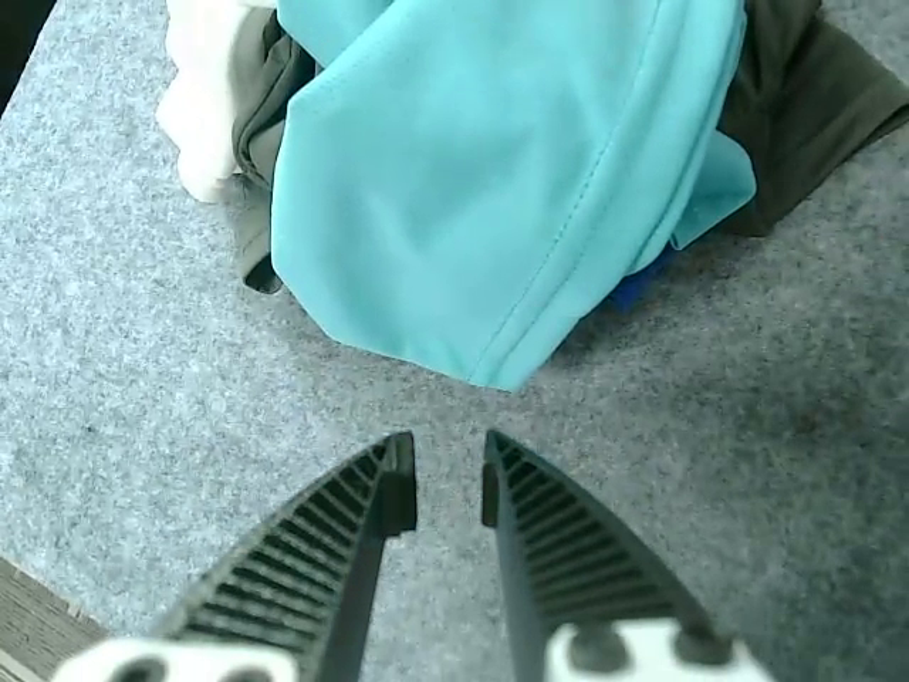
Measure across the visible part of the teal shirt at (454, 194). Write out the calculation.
Physical size ≈ 14.2 cm
Opposite edges: (274, 194), (752, 194)
Size in the image = 752 − 274 = 478 px
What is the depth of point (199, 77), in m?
0.23
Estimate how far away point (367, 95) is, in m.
0.14
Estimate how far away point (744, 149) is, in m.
0.22
